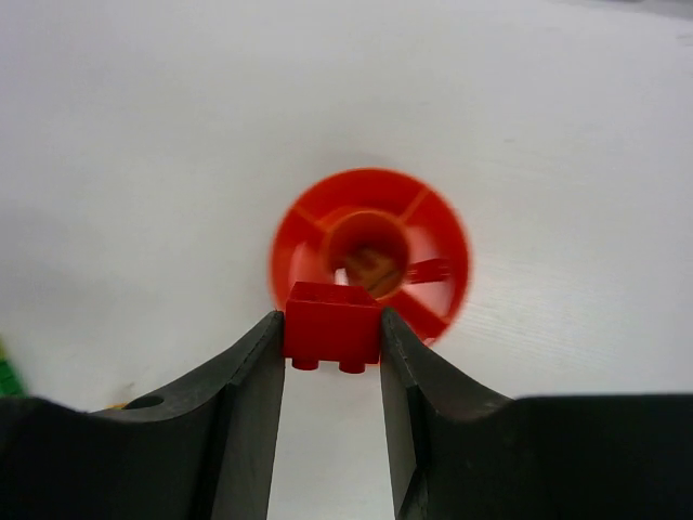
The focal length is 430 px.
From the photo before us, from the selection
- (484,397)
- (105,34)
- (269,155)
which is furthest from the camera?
(105,34)

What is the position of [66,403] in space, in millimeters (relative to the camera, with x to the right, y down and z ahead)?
(-270, 134, 404)

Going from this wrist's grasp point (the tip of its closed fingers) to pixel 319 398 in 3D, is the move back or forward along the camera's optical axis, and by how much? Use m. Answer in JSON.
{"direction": "forward", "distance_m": 0.238}

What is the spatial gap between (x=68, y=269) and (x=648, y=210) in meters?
0.569

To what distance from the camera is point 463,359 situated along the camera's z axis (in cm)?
38.4

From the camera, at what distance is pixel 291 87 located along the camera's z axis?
0.452m

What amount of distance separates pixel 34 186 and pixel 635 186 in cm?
61.1

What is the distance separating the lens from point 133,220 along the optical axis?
436 millimetres

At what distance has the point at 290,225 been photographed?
332 millimetres

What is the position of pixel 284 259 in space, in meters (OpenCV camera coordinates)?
(-0.050, -0.003, 0.336)

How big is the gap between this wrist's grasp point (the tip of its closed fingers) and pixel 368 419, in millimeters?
261

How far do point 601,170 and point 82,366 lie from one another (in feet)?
1.756

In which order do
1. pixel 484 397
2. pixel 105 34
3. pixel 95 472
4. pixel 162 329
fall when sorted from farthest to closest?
pixel 105 34 → pixel 162 329 → pixel 484 397 → pixel 95 472

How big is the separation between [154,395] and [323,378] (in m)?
0.322

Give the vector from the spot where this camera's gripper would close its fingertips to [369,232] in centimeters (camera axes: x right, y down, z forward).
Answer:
(2.1, -4.2, 17.3)

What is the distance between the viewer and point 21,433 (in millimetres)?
33

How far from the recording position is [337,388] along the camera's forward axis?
0.387 meters

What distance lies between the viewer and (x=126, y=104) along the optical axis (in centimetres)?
46.4

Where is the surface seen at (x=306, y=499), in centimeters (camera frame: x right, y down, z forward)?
(-3.6, 20.7, 37.1)

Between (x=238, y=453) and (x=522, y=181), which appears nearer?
(x=238, y=453)

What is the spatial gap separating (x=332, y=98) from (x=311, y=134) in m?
0.047

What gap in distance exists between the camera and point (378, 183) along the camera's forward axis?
33.9 cm

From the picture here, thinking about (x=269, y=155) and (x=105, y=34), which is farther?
(x=105, y=34)

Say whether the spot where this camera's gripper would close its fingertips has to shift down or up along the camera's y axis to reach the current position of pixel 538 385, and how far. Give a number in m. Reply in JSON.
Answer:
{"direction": "down", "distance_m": 0.088}

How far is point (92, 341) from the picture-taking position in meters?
0.414

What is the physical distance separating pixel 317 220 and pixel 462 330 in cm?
16.5

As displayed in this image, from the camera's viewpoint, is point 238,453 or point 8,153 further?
point 8,153
